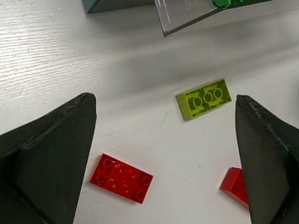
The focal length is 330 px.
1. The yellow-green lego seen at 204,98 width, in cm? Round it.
3 centimeters
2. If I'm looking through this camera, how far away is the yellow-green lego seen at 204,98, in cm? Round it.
40 centimeters
